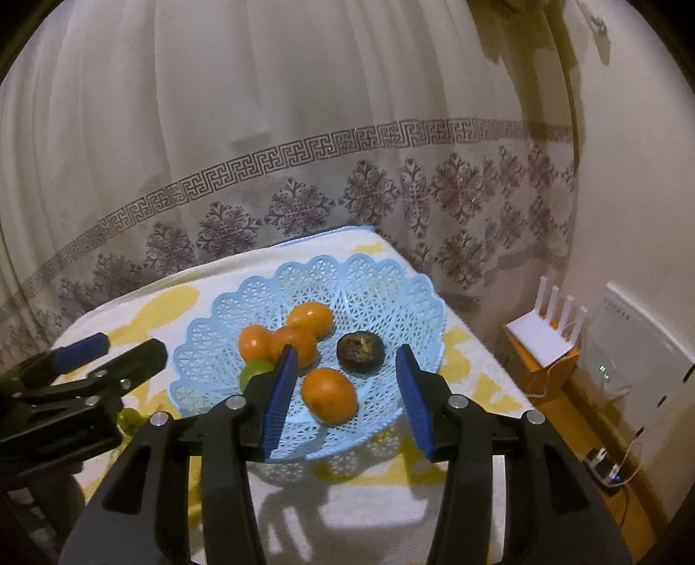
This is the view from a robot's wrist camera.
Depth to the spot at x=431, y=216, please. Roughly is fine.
Roughly 0.48 meters.
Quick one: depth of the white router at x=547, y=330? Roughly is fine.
Roughly 0.70 meters.
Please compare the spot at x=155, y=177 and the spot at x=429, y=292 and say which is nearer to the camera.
The spot at x=429, y=292.
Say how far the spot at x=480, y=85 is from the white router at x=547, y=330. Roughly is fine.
Roughly 0.77 meters.
